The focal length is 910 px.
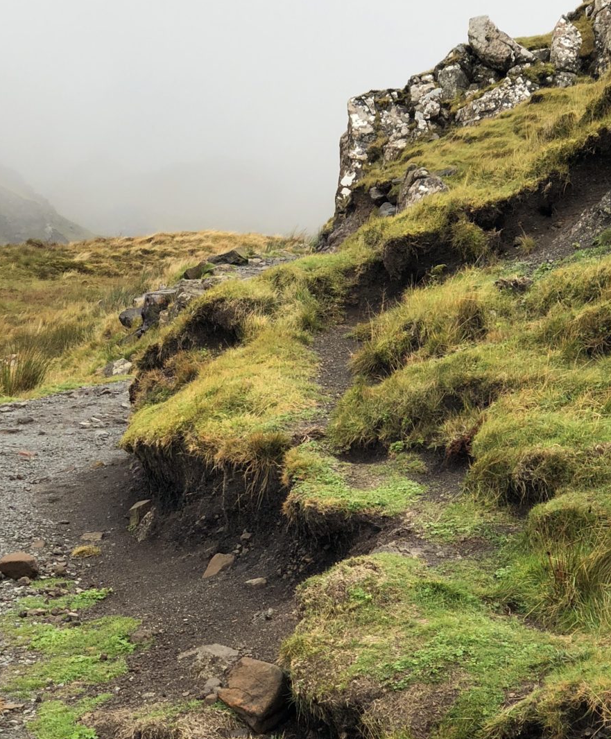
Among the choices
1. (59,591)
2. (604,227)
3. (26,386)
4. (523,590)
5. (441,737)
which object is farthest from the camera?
(26,386)

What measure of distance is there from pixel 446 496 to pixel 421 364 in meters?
3.09

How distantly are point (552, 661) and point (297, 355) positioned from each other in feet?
30.7

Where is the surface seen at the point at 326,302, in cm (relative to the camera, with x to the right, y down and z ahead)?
(41, -127, 1735)

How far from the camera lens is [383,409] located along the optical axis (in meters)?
11.7

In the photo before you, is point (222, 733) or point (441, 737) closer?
point (441, 737)

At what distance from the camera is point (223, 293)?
1741 cm

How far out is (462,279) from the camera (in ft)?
49.5

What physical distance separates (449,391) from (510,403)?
1177 millimetres

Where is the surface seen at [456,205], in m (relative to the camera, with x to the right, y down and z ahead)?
(2.82, -3.05, 17.05)

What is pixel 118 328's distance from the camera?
105 ft

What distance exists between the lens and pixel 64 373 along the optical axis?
2790 cm

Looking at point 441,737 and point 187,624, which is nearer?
point 441,737

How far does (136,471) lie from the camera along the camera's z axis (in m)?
15.9

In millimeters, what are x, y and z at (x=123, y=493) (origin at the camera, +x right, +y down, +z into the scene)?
(-3084, 2118, 15424)

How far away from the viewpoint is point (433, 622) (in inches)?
280

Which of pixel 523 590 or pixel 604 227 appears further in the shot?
pixel 604 227

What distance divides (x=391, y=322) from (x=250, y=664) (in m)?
7.46

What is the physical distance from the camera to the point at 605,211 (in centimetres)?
1516

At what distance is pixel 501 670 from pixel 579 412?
384cm

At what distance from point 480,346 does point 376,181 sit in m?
12.8

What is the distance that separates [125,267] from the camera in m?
52.7

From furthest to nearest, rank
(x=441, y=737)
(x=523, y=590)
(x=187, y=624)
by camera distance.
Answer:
(x=187, y=624) → (x=523, y=590) → (x=441, y=737)
